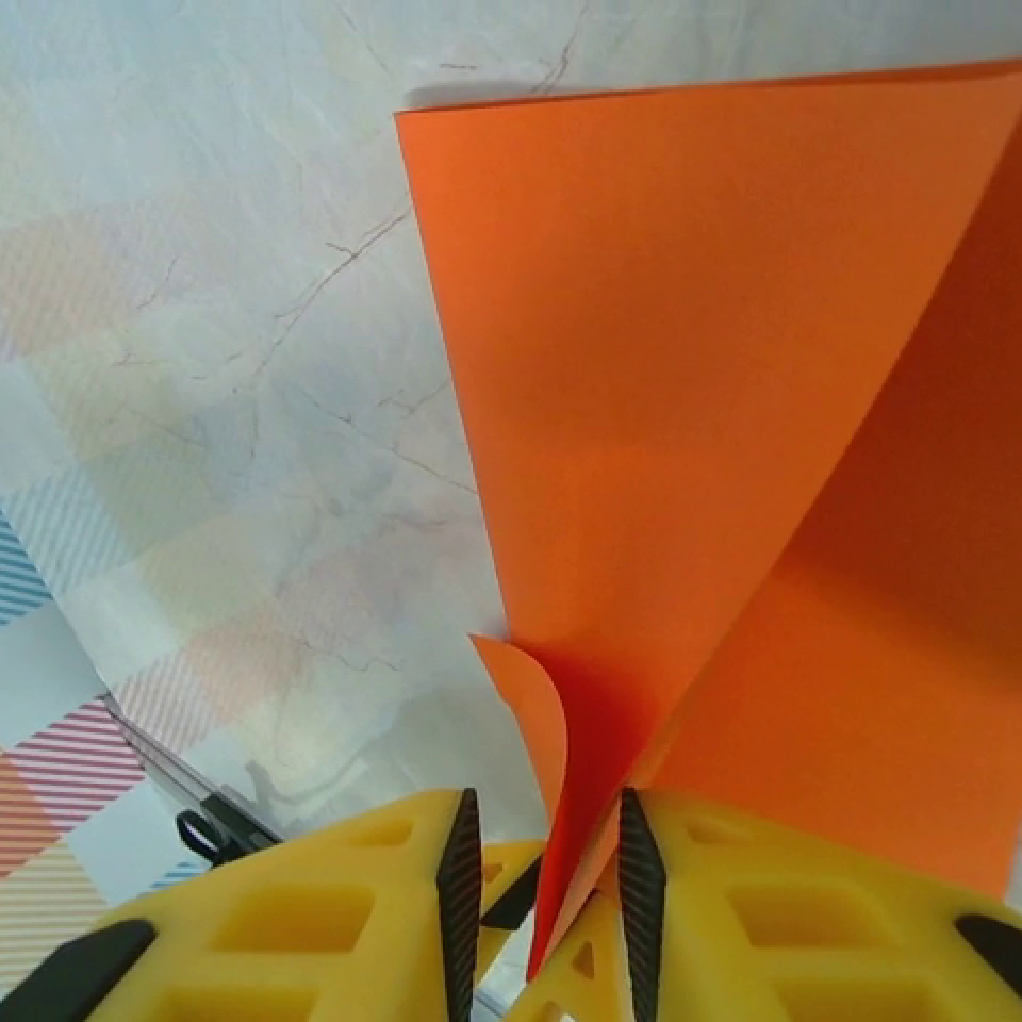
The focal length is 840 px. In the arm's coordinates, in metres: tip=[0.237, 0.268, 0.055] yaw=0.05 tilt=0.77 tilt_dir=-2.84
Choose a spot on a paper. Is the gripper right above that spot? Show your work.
Paper: at (788, 339)
Spot straight below the gripper: (751, 631)
Offset right in the image ≈ -0.002 m
Offset up in the image ≈ 0.043 m
Image right, in the arm's axes = (cos(yaw), sin(yaw)) = (cos(0.05), sin(0.05)) = (0.999, 0.050)
Image up, in the arm's axes = (-sin(yaw), cos(yaw)) = (-0.050, 0.999)
Move = offset right × image right + offset up × image up = -0.002 × (0.999, 0.050) + 0.043 × (-0.050, 0.999) = (-0.004, 0.043) m
Target = tip + move = (0.237, 0.268) + (-0.004, 0.043) = (0.233, 0.311) m
Length of the move = √((-0.004)² + 0.043²) = 0.043 m
Lined up (within 0.02 m)? 0.043 ≥ 0.02, so no
